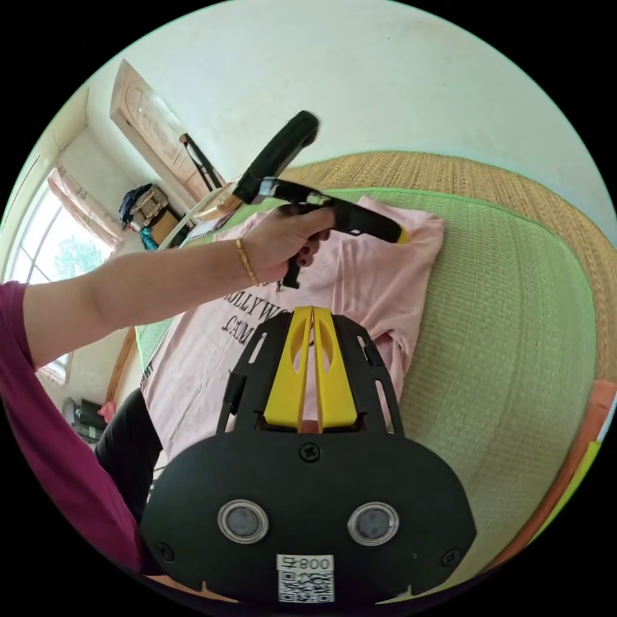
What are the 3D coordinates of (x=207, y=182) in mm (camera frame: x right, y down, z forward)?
(-810, -1030, 1051)

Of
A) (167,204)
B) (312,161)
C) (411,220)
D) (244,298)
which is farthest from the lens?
(167,204)

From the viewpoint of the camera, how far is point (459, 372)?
0.15m

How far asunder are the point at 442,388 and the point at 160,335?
693mm

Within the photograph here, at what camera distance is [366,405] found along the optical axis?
0.207ft

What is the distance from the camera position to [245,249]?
0.18 m

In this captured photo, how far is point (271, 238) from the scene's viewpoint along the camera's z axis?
178 millimetres

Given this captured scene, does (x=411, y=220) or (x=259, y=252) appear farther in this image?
(x=411, y=220)

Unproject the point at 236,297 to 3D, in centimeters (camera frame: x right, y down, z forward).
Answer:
(-15.9, -3.6, 36.9)

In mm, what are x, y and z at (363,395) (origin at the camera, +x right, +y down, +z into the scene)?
(21, 33, 67)

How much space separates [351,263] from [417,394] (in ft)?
0.69

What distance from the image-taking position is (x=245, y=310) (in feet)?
1.10

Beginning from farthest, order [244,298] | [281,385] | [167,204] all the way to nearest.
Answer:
[167,204] → [244,298] → [281,385]

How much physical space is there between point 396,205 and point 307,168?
0.54 meters

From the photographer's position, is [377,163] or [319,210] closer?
[319,210]

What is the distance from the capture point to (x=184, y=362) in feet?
1.14

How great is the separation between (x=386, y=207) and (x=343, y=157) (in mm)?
455

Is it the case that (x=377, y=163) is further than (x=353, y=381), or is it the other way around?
(x=377, y=163)

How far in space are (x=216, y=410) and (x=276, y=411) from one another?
0.885ft

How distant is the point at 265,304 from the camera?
31.8cm

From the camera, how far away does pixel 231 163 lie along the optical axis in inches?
32.87

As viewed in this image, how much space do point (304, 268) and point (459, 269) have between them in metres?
0.25

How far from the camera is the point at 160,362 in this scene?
378 millimetres
